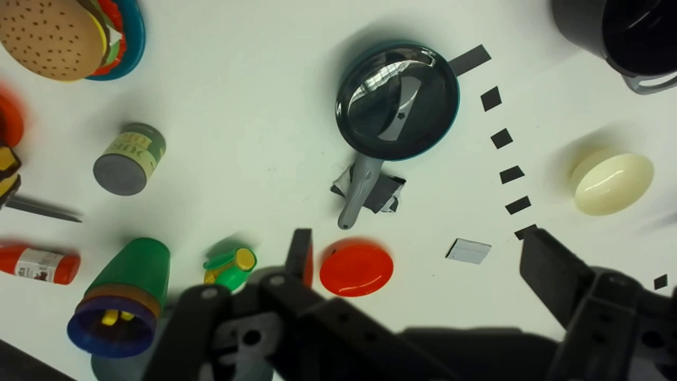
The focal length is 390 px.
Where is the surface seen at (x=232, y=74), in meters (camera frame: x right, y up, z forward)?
(-0.098, 0.107, 0.355)

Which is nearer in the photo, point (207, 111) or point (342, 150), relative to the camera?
point (207, 111)

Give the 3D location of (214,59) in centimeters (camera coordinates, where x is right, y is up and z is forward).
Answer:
(-11.2, 11.8, 34.5)

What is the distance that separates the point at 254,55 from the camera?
1.137 ft

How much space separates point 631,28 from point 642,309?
0.333 metres

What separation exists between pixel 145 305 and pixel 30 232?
18.4cm

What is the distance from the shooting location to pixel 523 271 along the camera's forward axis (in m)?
0.157

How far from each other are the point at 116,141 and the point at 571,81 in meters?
0.434

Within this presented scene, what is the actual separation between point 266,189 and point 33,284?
0.333 m

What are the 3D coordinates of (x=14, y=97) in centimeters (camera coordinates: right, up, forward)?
(-29.6, 8.6, 35.3)

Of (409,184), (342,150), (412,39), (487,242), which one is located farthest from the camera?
(487,242)

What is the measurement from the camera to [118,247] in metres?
0.465

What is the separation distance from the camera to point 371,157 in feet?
1.304

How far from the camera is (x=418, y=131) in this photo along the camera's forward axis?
37.3 centimetres

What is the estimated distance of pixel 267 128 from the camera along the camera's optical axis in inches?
15.28

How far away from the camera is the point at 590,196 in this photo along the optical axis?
454 millimetres

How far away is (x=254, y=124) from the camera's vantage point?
0.385 metres

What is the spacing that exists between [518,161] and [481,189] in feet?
0.165

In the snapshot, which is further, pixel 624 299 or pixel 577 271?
pixel 577 271

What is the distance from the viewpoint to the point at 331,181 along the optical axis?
43.1 centimetres

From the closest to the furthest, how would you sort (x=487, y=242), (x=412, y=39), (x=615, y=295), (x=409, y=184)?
1. (x=615, y=295)
2. (x=412, y=39)
3. (x=409, y=184)
4. (x=487, y=242)

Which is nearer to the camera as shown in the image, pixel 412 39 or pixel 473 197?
pixel 412 39

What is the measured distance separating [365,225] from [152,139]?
251 mm
